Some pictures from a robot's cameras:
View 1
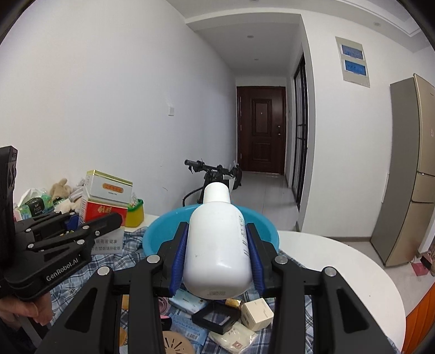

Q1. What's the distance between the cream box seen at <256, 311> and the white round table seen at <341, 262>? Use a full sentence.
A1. The direct distance between the cream box seen at <256, 311> and the white round table seen at <341, 262> works out to 33.5 cm.

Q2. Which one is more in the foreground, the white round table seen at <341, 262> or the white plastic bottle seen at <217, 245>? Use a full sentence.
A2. Weighing the white round table seen at <341, 262> against the white plastic bottle seen at <217, 245> for camera distance, the nearer is the white plastic bottle.

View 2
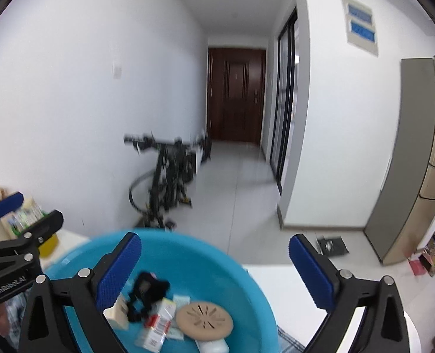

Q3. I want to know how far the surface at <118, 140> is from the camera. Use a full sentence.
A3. Looking through the camera, the surface at <118, 140> is about 108.1 cm away.

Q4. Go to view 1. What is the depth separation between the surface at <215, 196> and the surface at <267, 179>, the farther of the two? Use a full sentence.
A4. The surface at <267, 179> is more remote from the camera than the surface at <215, 196> by 359.3 cm.

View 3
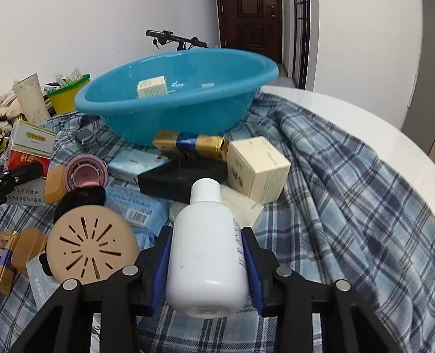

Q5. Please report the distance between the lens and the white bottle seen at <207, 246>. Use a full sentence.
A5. The white bottle seen at <207, 246> sits 8.8 cm from the camera.

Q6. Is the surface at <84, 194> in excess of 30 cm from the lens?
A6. no

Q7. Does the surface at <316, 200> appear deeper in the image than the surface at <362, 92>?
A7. no

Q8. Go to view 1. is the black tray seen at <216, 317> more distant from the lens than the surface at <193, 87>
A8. no

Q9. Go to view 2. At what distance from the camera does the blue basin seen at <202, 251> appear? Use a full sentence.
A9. Relative to the camera, the blue basin seen at <202, 251> sits at a depth of 26.1 cm.

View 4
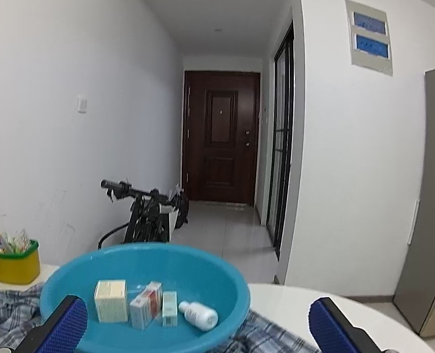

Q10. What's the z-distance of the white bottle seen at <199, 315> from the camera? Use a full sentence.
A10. The white bottle seen at <199, 315> lies at roughly 39.5 cm from the camera.

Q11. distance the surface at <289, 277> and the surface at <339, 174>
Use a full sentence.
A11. The distance of the surface at <289, 277> from the surface at <339, 174> is about 75.8 cm.

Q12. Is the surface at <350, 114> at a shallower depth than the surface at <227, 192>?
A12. yes

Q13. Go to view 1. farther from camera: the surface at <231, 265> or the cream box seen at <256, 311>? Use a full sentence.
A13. Between the surface at <231, 265> and the cream box seen at <256, 311>, the more distant from the lens is the cream box seen at <256, 311>.

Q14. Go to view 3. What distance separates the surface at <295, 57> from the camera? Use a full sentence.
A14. Looking through the camera, the surface at <295, 57> is about 253.3 cm away.

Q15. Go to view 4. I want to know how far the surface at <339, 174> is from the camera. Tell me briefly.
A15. The depth of the surface at <339, 174> is 152.5 cm.

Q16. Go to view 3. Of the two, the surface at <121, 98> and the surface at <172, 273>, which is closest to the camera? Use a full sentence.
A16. Of the surface at <121, 98> and the surface at <172, 273>, the shallower in depth is the surface at <172, 273>.

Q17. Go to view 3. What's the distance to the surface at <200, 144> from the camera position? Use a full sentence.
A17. Looking through the camera, the surface at <200, 144> is about 20.7 cm away.

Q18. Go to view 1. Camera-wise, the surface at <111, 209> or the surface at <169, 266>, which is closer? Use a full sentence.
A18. Between the surface at <111, 209> and the surface at <169, 266>, the lens is nearest to the surface at <169, 266>.

